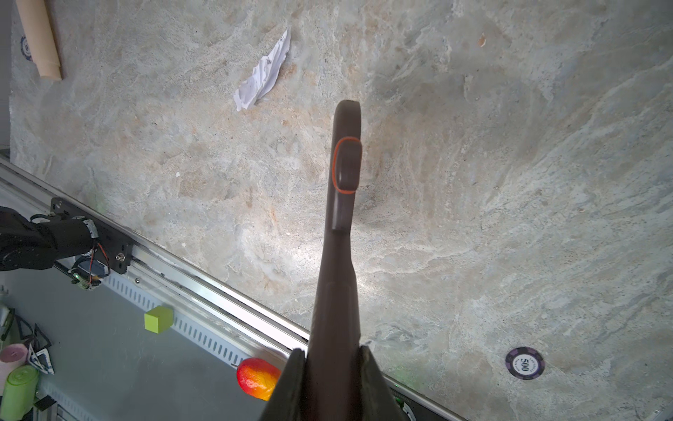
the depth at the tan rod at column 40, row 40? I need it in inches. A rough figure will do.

~16 inches

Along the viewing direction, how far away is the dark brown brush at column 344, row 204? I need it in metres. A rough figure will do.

~0.14 metres

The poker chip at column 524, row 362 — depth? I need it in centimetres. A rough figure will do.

~29 centimetres

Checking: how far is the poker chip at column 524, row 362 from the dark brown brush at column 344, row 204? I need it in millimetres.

~329 millimetres

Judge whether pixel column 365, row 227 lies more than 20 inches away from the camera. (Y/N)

N

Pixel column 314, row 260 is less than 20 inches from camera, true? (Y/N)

Y

